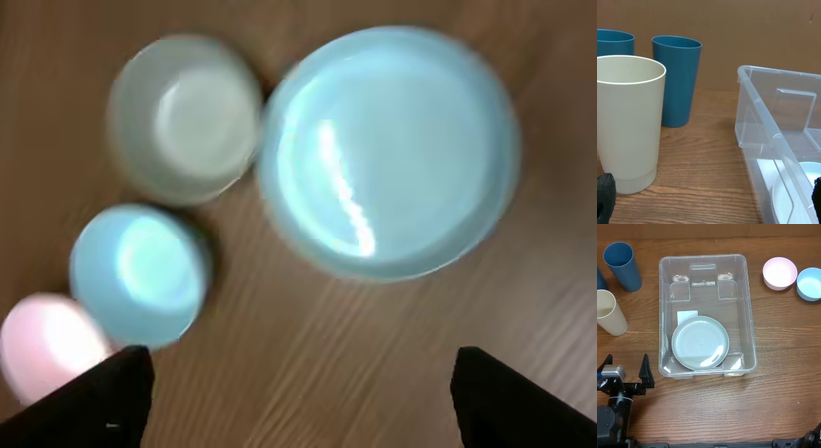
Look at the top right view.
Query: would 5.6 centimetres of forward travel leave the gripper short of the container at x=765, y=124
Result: yes
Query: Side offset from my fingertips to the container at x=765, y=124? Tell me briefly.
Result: Approximately 5.8 centimetres to the right.
